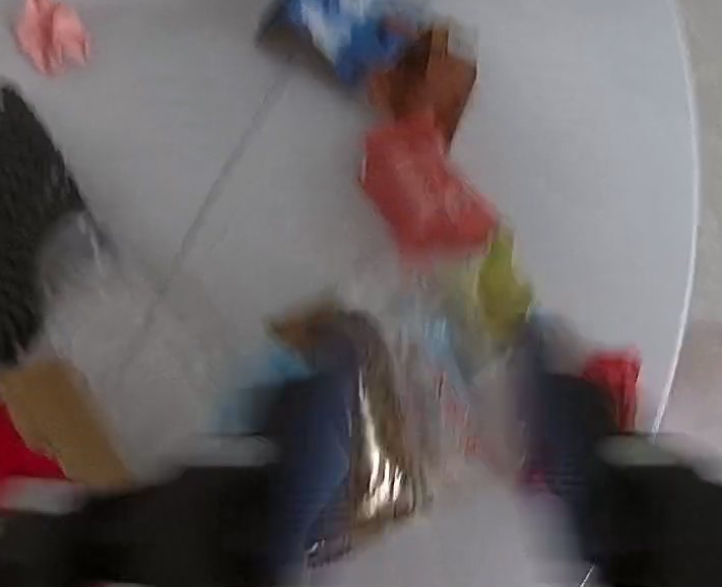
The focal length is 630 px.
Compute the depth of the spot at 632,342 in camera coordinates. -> Approx. 291 mm.
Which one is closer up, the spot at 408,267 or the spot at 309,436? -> The spot at 309,436.
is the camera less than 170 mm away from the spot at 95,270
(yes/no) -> No.
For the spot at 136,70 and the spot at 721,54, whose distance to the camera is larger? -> The spot at 721,54.
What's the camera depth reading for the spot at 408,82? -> Approx. 290 mm.
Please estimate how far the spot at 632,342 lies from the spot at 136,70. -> Approx. 288 mm.
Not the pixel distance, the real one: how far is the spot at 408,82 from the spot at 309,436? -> Approx. 239 mm.
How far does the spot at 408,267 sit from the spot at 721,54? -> Approx. 1421 mm.
